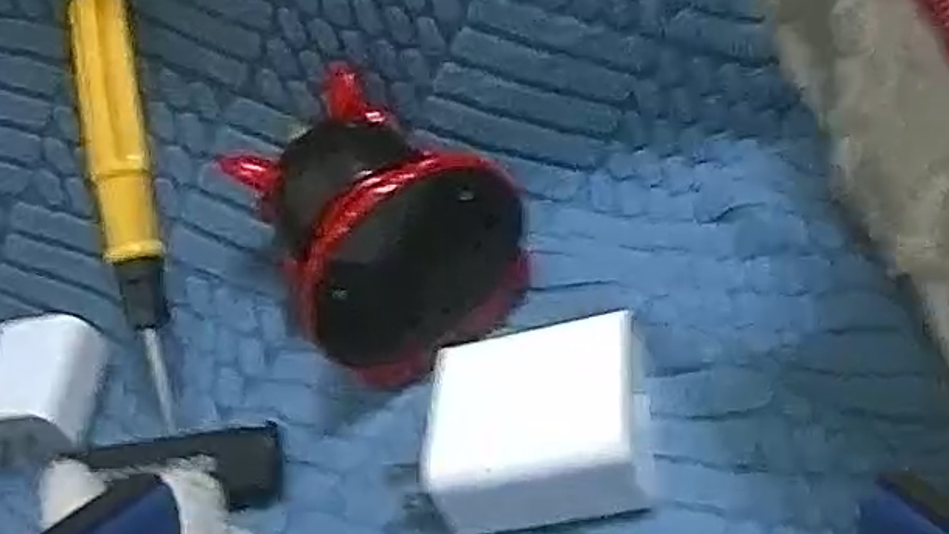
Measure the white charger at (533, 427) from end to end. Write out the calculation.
Real size ≈ 5.9 cm
Endpoints: (423, 447), (648, 408)
Apparent size = √((648 − 423)² + (447 − 408)²) = 228 px
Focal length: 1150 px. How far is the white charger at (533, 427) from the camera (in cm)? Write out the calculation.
Distance from the camera = focal length × real size / apparent size = 1150 × 5.9 / 228 = 29.8 cm
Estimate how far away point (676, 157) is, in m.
0.398
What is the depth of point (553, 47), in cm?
37.2
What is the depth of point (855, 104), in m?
0.325
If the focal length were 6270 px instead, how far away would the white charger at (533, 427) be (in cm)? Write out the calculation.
Distance from the camera = focal length × real size / apparent size = 6270 × 5.9 / 228 = 162.2 cm
